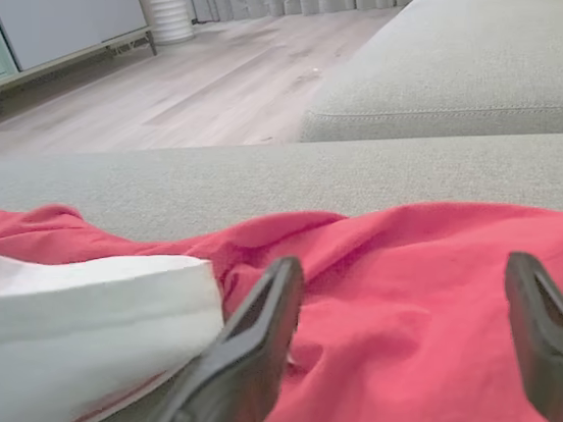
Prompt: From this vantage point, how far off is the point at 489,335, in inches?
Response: 6.8 in

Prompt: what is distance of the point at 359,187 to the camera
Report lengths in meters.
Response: 0.349 m

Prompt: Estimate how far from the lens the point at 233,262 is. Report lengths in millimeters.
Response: 245 mm

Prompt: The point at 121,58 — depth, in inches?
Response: 129.4 in

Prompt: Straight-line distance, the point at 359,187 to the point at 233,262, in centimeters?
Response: 13.5 cm

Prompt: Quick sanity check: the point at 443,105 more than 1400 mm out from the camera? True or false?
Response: false

